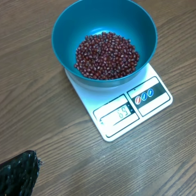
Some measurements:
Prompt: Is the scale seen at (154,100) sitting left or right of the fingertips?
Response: right

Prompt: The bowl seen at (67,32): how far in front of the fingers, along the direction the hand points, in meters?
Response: 0.258 m

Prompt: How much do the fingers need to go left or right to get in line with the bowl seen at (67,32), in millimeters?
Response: left by 101 mm

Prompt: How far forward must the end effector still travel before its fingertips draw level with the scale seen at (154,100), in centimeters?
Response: 23.0 cm

